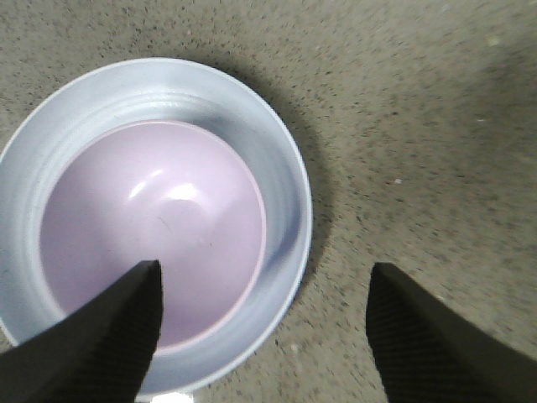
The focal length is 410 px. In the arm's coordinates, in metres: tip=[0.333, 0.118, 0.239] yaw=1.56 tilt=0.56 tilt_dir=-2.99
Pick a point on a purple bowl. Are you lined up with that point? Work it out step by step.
Purple bowl: pixel (161, 191)
Going straight down, the gripper lands at: (285, 279)
Error right in the image: about -0.084 m
Error up in the image: about 0.057 m
Image right, in the arm's axes = (cos(yaw), sin(yaw)) = (cos(1.56), sin(1.56)) = (0.011, 1.000)
Image up, in the arm's axes = (-sin(yaw), cos(yaw)) = (-1.000, 0.011)
Move = error right * image right + error up * image up = -0.084 * (0.011, 1.000) + 0.057 * (-1.000, 0.011) = (-0.058, -0.083) m
Goal = tip + move = (0.333, 0.118) + (-0.058, -0.083) = (0.275, 0.035) m
Length of the move = sqrt((-0.058)^2 + (-0.083)^2) = 0.101 m
Lined up (within 0.02 m)? 0.101 >= 0.02, so no
